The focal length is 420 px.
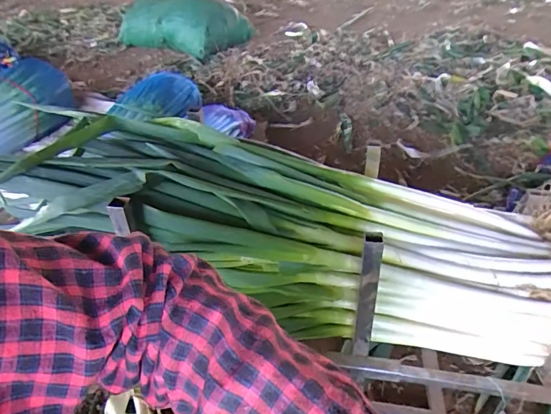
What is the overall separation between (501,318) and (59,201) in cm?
66.3

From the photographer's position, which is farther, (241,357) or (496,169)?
(496,169)

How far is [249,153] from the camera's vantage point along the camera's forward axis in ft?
2.19

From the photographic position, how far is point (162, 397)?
0.30 meters

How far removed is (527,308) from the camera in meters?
0.62

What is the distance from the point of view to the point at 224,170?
0.66 metres

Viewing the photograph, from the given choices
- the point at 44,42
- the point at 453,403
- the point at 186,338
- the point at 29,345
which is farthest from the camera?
the point at 44,42

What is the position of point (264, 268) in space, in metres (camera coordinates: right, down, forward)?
(-0.018, 0.094, 0.642)

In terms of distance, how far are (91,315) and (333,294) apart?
17.40 inches

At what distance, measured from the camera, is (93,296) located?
265 mm

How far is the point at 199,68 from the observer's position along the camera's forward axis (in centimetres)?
219.5

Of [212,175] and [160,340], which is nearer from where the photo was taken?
[160,340]

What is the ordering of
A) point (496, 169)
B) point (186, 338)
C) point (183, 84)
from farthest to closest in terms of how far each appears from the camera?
point (183, 84) > point (496, 169) > point (186, 338)

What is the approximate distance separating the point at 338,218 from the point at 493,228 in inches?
11.01

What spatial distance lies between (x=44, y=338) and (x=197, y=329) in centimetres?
9.0

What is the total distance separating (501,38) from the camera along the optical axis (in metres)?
2.40

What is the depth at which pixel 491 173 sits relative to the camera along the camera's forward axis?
1394 millimetres

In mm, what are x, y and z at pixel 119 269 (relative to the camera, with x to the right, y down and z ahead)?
(-106, 42, 282)

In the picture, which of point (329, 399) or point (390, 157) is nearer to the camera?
point (329, 399)

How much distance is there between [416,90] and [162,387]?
180.9cm

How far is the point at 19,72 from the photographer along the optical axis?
5.444 feet

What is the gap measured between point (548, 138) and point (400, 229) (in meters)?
1.11

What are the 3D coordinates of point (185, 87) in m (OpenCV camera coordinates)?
(-0.339, -0.445, 1.594)
